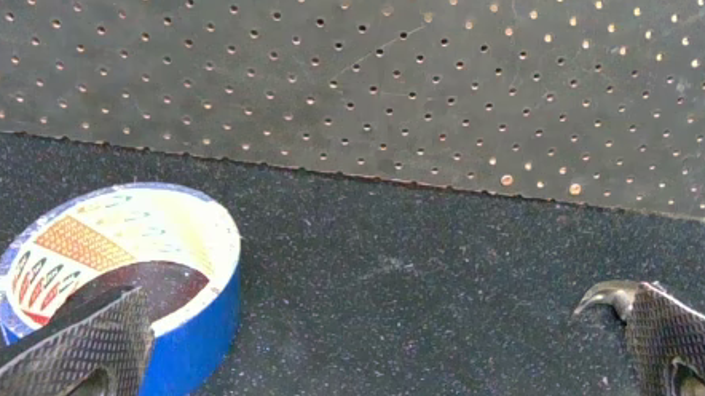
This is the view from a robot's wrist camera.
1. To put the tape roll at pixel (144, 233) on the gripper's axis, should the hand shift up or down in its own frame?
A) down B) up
A
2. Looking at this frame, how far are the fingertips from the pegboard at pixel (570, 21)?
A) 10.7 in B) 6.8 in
A
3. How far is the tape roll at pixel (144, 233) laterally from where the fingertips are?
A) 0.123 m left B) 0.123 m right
A
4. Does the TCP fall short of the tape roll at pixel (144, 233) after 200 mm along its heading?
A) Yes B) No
B
